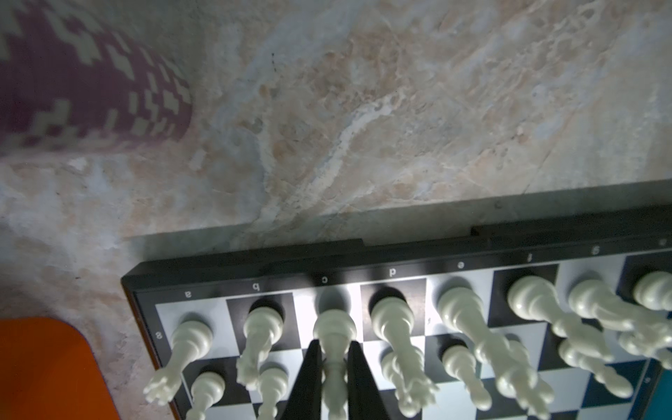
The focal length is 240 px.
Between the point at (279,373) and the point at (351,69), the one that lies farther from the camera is the point at (279,373).
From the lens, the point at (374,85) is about 4.0 in away.
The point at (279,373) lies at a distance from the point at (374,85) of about 5.4 in.
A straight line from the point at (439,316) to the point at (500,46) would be 4.5 in long.
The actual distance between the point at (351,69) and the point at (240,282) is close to 4.0 in.
